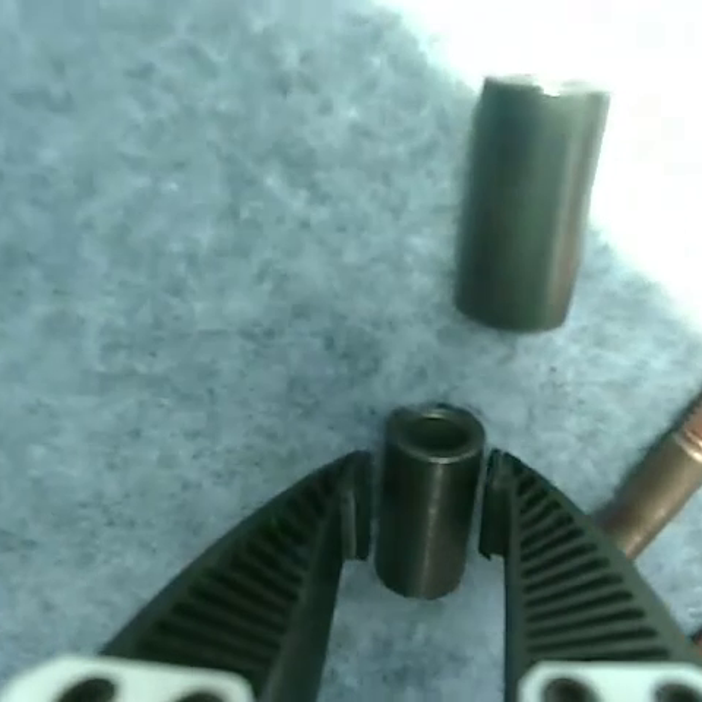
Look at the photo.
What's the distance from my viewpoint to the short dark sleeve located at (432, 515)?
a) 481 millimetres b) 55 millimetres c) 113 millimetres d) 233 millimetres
c)
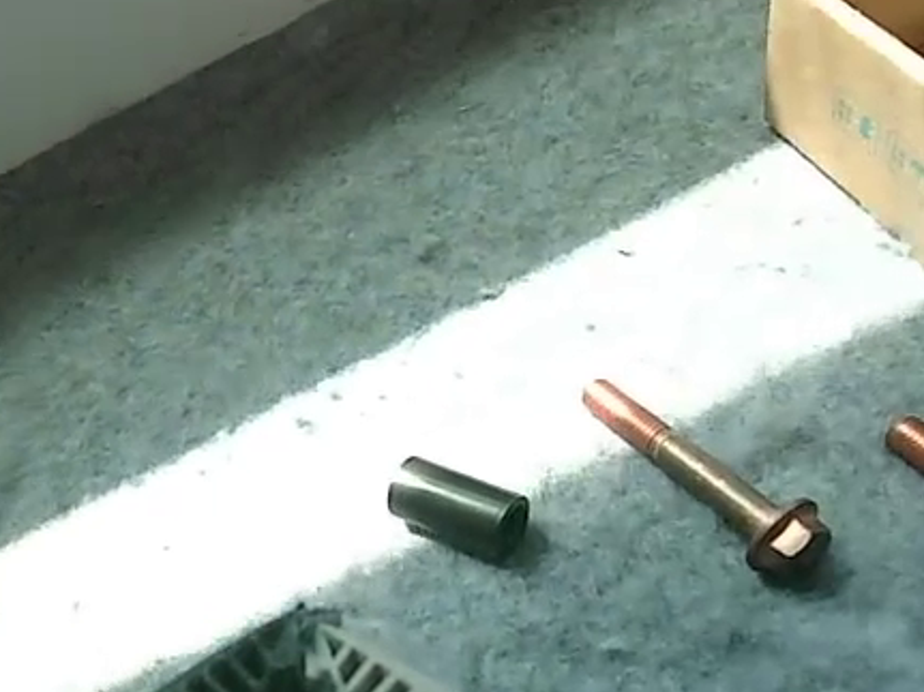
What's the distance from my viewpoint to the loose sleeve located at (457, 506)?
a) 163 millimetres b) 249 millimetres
b)
